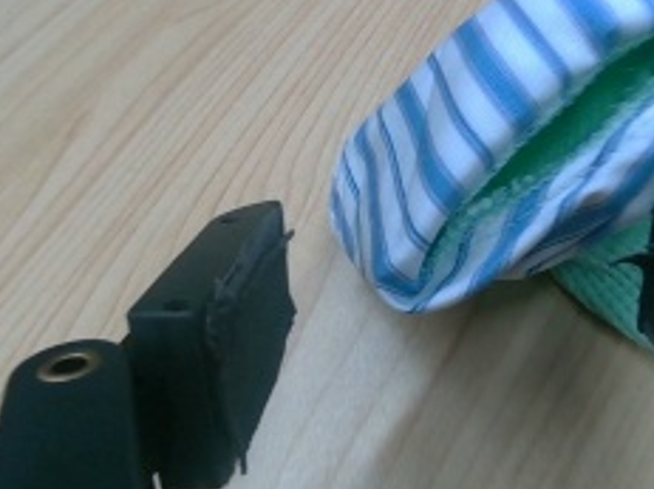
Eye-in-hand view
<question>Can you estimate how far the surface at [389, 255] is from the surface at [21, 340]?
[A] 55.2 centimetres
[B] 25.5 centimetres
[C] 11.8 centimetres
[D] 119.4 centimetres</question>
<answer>C</answer>
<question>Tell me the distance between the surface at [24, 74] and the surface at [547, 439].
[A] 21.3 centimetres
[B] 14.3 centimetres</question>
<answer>A</answer>
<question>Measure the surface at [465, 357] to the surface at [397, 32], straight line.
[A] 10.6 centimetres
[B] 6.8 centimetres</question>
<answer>A</answer>
